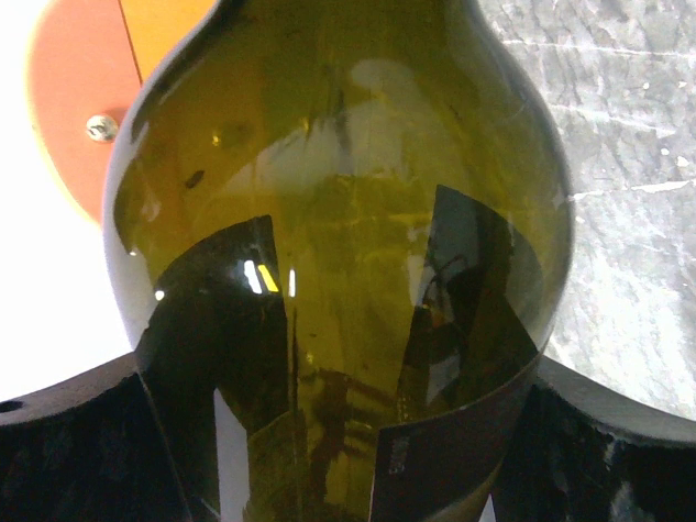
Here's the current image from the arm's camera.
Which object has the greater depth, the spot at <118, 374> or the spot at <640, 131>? spot at <640, 131>
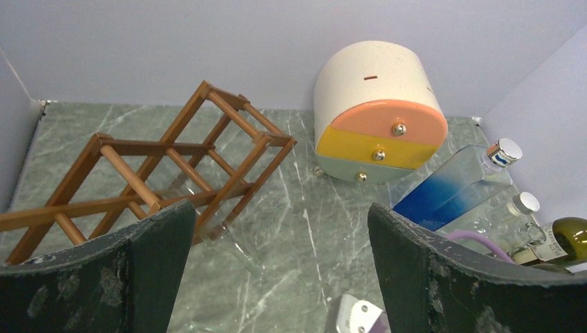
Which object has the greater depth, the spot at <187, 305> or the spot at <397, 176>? spot at <397, 176>
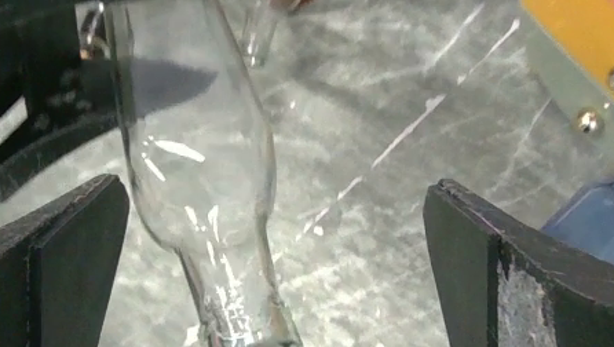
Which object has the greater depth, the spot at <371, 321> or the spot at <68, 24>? spot at <371, 321>
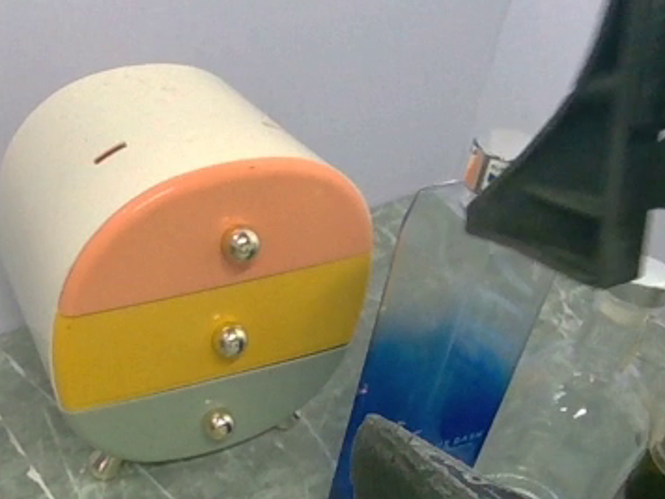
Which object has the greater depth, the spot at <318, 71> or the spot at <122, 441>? spot at <318, 71>
